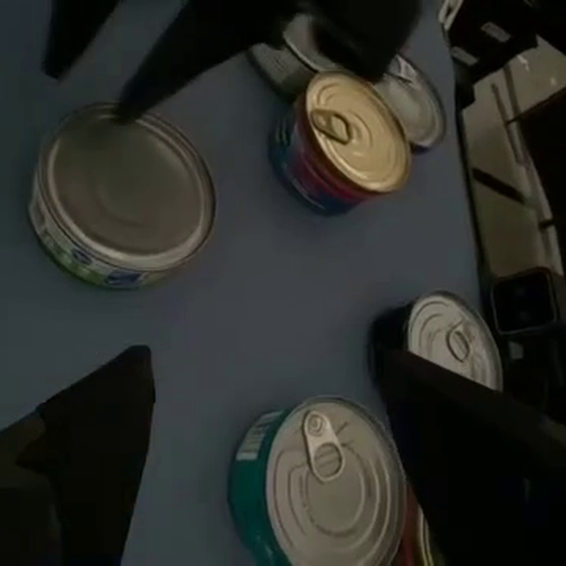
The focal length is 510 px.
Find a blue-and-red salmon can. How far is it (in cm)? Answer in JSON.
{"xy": [338, 140], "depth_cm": 30.3}
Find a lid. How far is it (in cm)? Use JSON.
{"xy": [450, 338], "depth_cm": 31.1}
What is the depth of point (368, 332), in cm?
32.5
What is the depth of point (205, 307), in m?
0.27
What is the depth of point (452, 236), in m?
0.41
